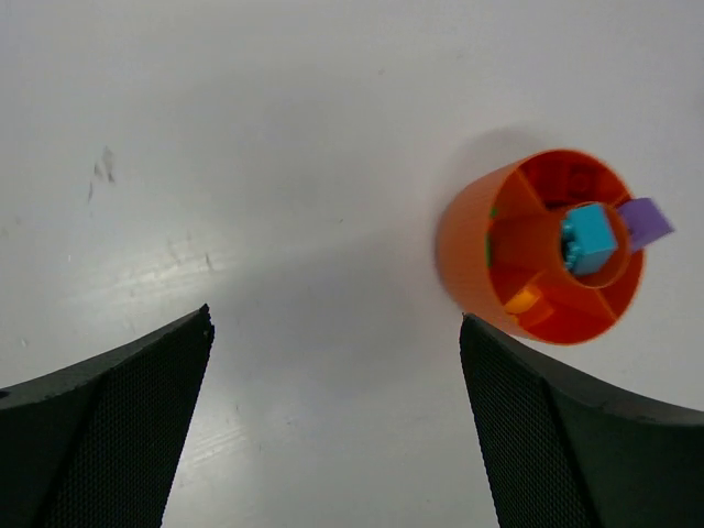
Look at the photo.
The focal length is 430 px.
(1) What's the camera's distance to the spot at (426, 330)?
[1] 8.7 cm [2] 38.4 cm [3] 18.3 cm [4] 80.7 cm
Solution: [2] 38.4 cm
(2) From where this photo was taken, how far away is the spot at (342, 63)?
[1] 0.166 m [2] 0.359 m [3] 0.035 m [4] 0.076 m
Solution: [2] 0.359 m
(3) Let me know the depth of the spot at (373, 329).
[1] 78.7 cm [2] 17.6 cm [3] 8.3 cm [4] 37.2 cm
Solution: [4] 37.2 cm
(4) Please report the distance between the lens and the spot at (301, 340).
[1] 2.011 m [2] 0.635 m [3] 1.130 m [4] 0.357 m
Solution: [4] 0.357 m
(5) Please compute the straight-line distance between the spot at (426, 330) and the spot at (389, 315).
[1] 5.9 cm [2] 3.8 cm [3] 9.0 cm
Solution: [2] 3.8 cm
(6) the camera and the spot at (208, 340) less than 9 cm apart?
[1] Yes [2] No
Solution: [2] No
